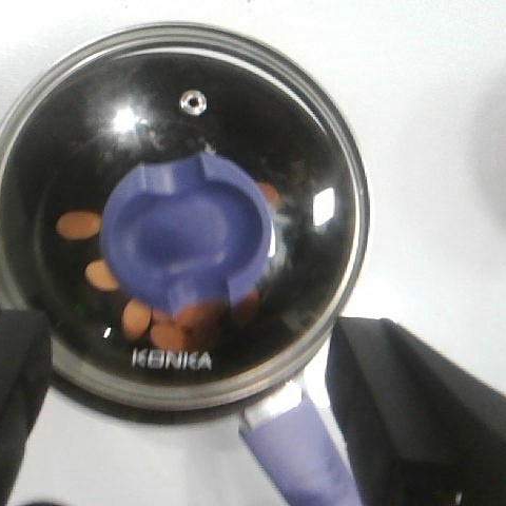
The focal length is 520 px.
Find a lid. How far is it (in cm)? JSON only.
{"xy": [191, 318], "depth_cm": 22.3}
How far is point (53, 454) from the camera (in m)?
0.32
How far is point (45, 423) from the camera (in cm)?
31.3
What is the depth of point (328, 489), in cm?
23.9
